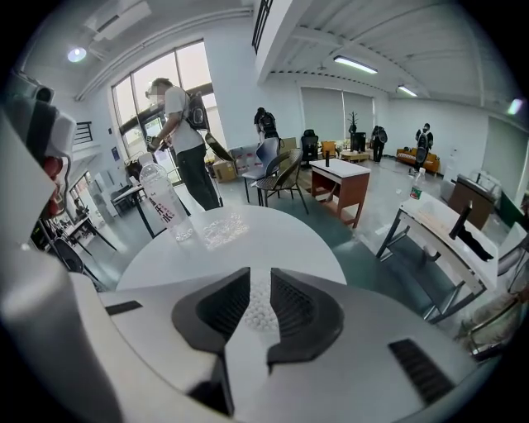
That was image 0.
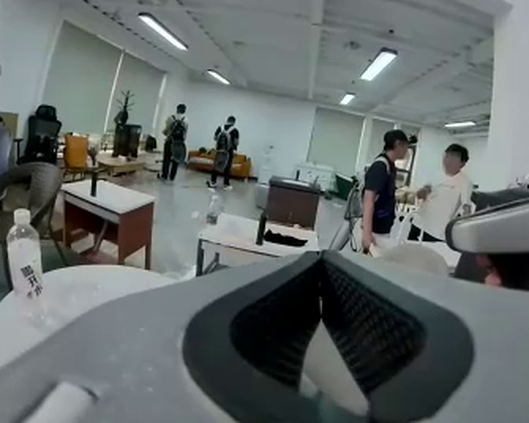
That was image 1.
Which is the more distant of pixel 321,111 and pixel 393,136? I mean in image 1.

pixel 321,111

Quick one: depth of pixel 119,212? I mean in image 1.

about 1.57 m

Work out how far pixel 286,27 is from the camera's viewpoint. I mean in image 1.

about 2.55 m

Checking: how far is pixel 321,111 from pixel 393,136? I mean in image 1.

about 3.00 m

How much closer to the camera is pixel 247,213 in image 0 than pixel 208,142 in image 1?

4.65 m

